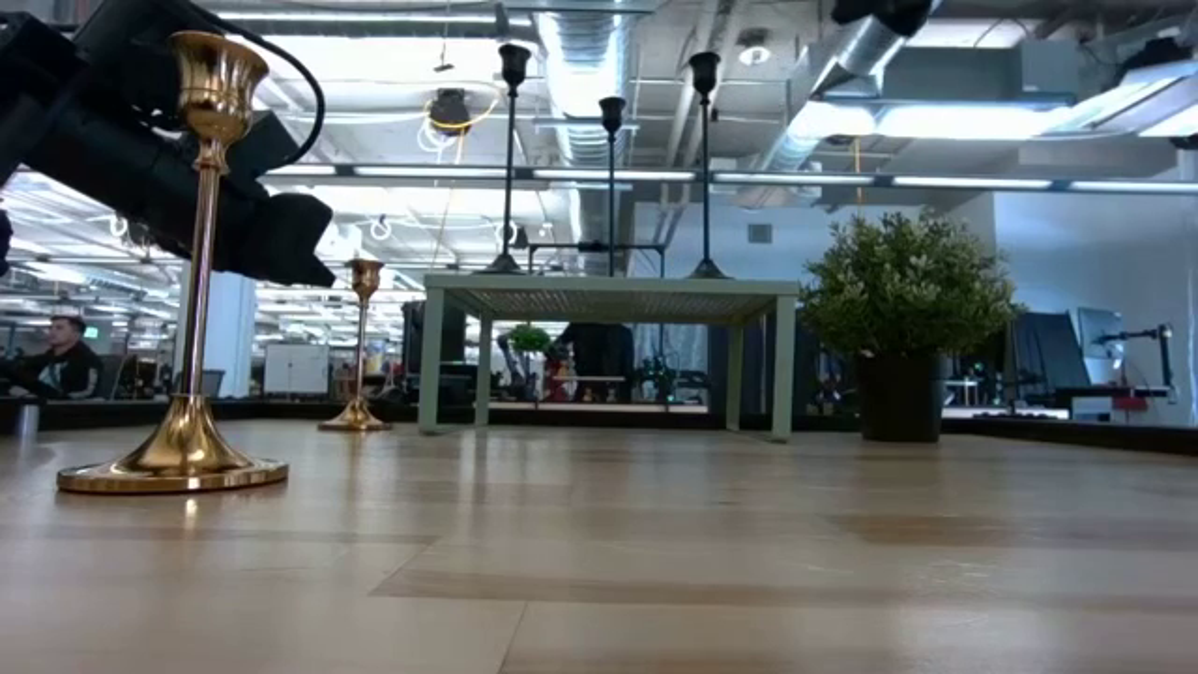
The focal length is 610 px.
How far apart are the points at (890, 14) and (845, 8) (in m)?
0.12
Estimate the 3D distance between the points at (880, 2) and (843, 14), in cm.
3.2
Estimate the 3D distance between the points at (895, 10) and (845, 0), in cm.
12.0
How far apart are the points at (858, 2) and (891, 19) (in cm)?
11.3
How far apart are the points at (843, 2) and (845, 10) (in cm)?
0.6
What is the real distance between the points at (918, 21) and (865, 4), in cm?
9.7
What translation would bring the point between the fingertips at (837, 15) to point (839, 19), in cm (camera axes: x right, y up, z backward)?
0.2, -0.2, -0.1
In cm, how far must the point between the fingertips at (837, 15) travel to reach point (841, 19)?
0.4
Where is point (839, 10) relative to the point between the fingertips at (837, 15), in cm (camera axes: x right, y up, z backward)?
-0.1, 0.2, 0.5
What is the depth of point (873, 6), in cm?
46.3
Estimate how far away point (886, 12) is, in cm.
54.2
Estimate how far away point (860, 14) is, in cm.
46.6
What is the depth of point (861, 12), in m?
0.46
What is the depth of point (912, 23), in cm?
52.0
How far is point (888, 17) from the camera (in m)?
0.54
